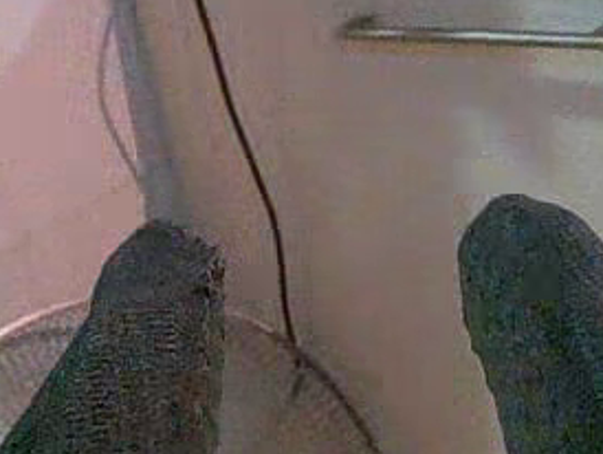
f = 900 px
[request] camera distance: the metal drawer handle at (x=487, y=36) less than the point at (x=218, y=23)? Return a boolean.
[reply] true
[request] how far is it the point at (x=236, y=128) to the metal drawer handle at (x=487, y=36)
In cm, please.
[reply] 25.8 cm
[request] What is the distance between the camera and the point at (x=529, y=258) (cm)?
[reply] 8.6 cm
[request] camera to the point at (x=60, y=411) distance pls
In cm, please.
[reply] 6.9 cm
